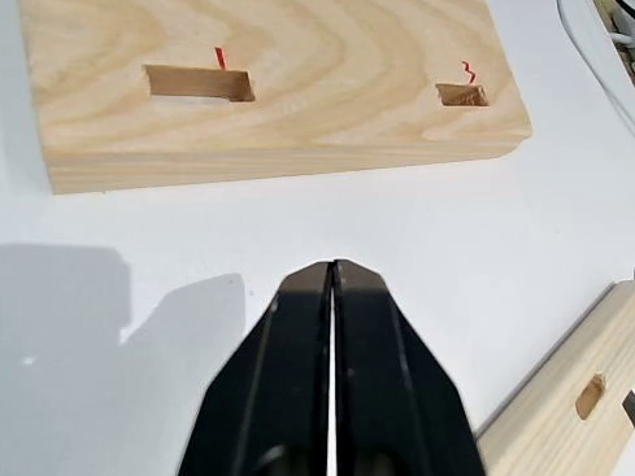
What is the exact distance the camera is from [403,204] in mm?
200

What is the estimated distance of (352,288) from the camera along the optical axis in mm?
85

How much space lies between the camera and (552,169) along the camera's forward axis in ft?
0.875

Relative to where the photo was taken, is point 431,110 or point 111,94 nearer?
point 111,94

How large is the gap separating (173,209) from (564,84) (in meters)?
0.313

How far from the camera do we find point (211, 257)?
15.1 cm

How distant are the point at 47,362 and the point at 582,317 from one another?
0.886ft

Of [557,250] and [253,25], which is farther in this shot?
[557,250]

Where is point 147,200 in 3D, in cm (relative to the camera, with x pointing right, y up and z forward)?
(-6.2, 1.4, 14.8)

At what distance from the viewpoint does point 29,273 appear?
125 mm

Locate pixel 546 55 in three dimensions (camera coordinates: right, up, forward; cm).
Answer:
(17.9, 14.3, 30.5)

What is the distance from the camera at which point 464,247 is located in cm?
20.9

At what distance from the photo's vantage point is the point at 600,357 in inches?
7.96

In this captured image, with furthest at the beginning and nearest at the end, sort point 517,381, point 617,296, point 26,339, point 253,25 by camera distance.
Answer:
1. point 617,296
2. point 517,381
3. point 253,25
4. point 26,339

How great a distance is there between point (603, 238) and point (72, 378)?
1.036 ft

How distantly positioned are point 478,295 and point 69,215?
7.26 inches

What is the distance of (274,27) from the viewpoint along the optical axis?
0.164 metres

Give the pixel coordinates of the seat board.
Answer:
[308, 29]
